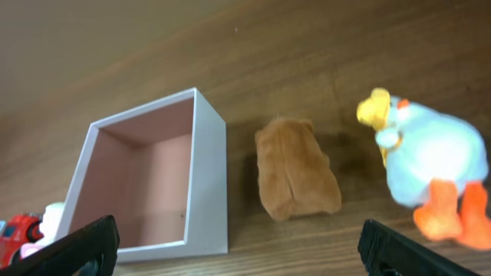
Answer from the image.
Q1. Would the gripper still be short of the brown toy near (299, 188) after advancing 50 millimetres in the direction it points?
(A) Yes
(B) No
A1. A

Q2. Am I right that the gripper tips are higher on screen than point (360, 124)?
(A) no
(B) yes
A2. A

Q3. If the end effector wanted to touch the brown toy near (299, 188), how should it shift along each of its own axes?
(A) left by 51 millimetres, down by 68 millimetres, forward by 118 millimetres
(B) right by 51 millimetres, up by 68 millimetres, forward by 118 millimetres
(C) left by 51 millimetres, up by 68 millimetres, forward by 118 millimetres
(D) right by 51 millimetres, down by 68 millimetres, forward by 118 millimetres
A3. D

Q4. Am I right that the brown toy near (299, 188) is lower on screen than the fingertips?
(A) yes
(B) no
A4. B

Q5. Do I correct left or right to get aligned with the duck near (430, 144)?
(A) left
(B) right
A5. B

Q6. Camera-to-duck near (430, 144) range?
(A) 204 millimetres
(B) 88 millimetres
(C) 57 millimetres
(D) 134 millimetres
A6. A

